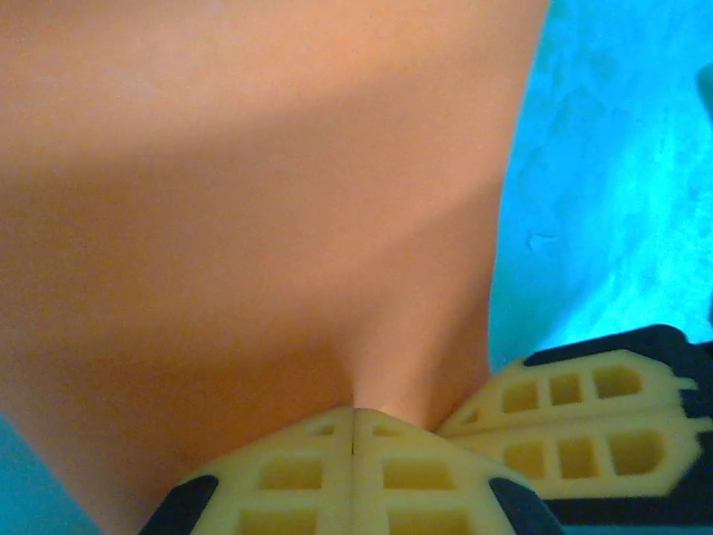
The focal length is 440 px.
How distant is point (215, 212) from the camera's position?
7.1 centimetres

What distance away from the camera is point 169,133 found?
66mm

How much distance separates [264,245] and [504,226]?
8.3cm

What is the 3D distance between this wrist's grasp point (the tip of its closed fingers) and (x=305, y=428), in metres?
0.016

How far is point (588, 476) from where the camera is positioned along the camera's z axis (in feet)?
0.305

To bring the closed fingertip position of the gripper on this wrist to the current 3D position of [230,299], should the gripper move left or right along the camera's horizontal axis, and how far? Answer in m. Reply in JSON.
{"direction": "left", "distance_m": 0.021}

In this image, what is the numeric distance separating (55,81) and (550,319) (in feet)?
0.523

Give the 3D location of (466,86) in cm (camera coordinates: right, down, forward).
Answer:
(3.0, -4.7, 11.1)

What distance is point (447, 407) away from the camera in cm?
12.7

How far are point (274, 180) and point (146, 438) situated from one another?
0.048m

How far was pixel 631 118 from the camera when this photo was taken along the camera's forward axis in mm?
178

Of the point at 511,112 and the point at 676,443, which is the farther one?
the point at 511,112

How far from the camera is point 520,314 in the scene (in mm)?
147

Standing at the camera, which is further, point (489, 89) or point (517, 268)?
point (517, 268)

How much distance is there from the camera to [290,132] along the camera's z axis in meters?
0.081

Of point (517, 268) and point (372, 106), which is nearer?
point (372, 106)

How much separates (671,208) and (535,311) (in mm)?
136

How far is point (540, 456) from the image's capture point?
0.329 feet

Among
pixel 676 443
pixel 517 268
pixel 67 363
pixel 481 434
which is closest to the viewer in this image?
pixel 67 363

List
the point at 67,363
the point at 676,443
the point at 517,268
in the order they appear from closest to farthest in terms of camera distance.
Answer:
the point at 67,363 < the point at 676,443 < the point at 517,268

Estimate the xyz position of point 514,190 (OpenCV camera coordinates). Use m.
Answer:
(0.050, -0.025, 0.133)

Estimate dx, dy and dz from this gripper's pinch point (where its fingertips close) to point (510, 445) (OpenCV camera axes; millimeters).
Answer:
(38, 8, 12)

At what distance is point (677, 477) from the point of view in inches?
3.13

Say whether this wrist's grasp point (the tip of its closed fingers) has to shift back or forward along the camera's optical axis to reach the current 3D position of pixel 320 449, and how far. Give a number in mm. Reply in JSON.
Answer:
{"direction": "back", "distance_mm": 21}

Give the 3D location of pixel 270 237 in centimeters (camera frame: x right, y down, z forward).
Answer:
(-1.4, -0.6, 7.8)

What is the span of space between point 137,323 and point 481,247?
0.309 ft
